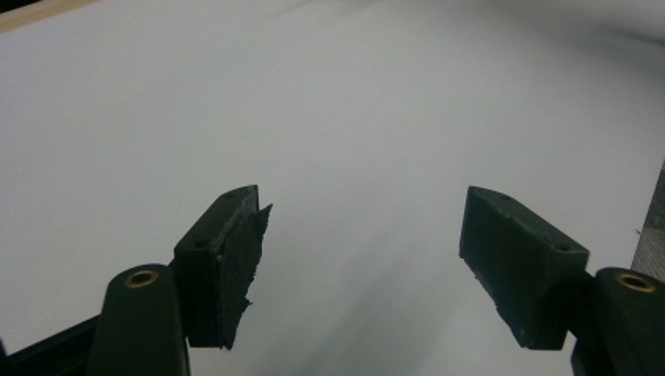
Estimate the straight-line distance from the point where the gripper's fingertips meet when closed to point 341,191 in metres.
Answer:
0.103

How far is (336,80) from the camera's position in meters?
0.285

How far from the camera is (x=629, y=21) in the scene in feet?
1.203

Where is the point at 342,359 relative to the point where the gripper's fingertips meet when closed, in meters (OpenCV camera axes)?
(-0.005, 0.072, 0.044)

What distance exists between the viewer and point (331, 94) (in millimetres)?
274

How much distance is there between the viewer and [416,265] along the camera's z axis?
0.188 meters

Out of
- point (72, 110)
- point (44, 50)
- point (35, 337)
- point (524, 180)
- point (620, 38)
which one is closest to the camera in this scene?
point (35, 337)

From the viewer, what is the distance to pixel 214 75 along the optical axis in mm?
283

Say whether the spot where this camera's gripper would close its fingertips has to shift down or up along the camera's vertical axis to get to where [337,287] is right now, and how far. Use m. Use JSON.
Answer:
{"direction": "down", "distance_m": 0.045}

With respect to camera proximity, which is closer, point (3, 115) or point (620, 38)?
point (3, 115)

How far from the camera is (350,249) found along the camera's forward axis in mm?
192

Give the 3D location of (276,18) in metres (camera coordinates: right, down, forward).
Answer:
(-0.057, -0.173, 0.345)

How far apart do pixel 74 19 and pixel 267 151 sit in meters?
0.267

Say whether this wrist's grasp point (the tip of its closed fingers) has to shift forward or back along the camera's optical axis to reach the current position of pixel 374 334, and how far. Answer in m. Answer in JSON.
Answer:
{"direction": "forward", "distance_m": 0.051}

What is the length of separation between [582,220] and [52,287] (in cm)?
30.3

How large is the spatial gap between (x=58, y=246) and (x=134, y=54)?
190mm

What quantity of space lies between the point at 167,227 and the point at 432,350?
0.514ft

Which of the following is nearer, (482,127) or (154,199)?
(154,199)

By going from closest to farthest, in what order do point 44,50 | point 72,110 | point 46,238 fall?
point 46,238 → point 72,110 → point 44,50

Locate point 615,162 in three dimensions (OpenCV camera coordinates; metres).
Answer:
(0.202, -0.019, 0.241)

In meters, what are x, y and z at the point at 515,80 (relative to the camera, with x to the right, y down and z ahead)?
(0.158, -0.094, 0.294)

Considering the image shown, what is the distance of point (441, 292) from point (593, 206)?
0.124m

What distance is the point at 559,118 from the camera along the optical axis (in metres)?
0.267

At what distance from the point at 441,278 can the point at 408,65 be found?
0.649 feet

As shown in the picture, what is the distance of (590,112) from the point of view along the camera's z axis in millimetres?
273

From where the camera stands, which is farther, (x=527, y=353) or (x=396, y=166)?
(x=396, y=166)

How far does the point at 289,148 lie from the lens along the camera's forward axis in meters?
0.237
